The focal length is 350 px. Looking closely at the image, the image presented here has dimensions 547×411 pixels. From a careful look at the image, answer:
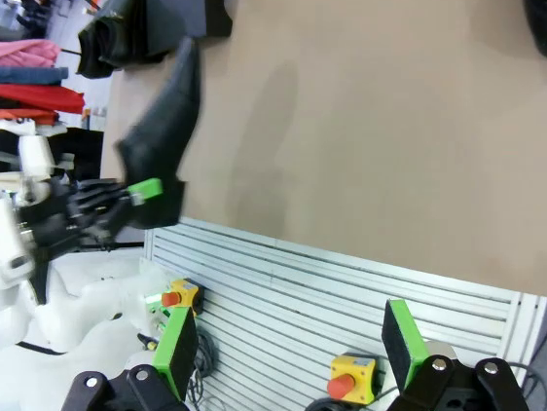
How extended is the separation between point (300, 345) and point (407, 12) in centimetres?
64.3

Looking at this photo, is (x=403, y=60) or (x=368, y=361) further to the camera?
(x=368, y=361)

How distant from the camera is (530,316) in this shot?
42.0 cm

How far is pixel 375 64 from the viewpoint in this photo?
1.493ft

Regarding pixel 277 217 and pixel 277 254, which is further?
pixel 277 254

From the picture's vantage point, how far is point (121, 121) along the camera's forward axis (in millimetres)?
919

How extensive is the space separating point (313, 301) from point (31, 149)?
557 millimetres

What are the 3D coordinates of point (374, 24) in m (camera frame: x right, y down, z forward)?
(0.144, -0.263, 0.453)

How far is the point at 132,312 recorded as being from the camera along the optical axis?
0.88m

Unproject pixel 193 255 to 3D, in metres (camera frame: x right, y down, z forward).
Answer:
(-0.215, 0.133, 0.923)

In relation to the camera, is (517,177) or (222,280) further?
(222,280)

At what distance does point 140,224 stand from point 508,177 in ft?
1.52

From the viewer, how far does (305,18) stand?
52.9 centimetres

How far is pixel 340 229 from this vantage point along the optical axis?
0.49m

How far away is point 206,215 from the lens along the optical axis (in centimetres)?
67.5

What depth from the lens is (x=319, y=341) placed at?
0.67 meters

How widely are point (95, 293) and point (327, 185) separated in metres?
0.66
